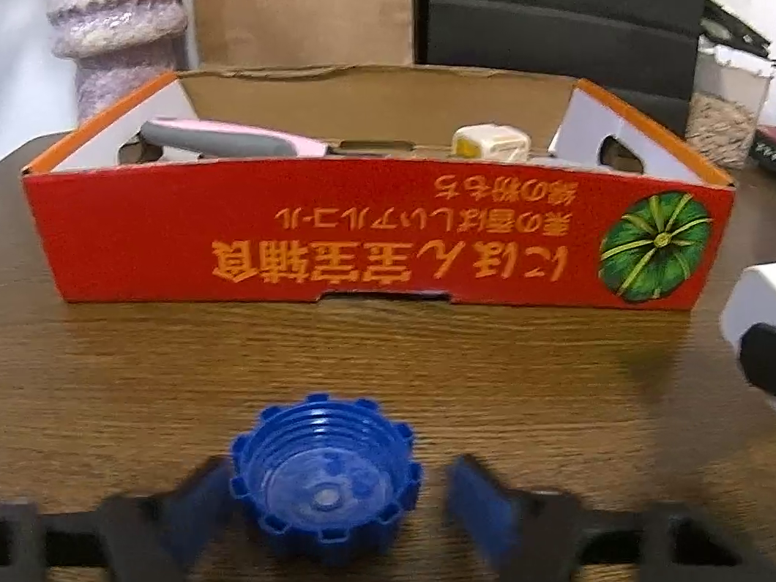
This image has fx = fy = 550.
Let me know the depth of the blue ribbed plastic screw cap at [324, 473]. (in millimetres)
153 mm.
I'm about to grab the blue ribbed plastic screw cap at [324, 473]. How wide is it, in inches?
2.0 in.
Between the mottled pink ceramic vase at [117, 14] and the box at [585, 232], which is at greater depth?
The mottled pink ceramic vase.
